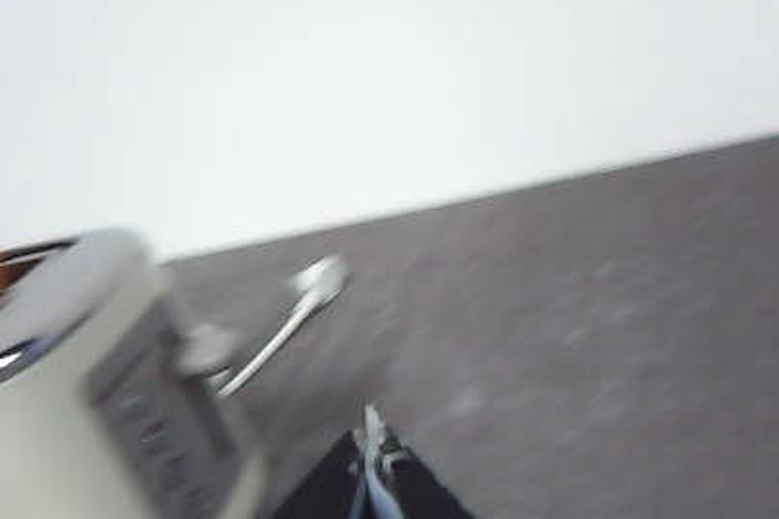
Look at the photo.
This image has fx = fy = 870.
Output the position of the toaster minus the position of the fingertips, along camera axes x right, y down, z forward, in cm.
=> (-13.0, 4.8, 22.4)
